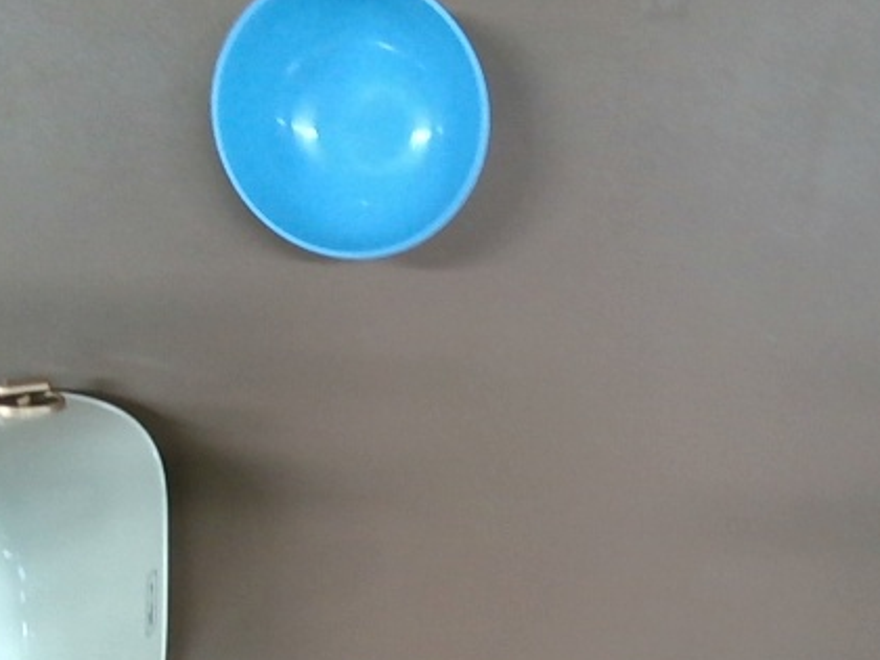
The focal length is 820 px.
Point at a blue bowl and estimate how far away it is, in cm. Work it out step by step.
Location: (346, 95)
Endpoints: (212, 113), (489, 113)
Span in the image = 489 - 212 = 277 px
Actual span ≈ 13.6 cm
Distance = focal length · actual span / span in the image = 820 · 13.6 / 277 = 40.3 cm
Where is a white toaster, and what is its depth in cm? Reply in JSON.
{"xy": [3, 554], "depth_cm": 35.5}
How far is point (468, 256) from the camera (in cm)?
46.6
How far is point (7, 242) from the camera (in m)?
0.464
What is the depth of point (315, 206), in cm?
43.5
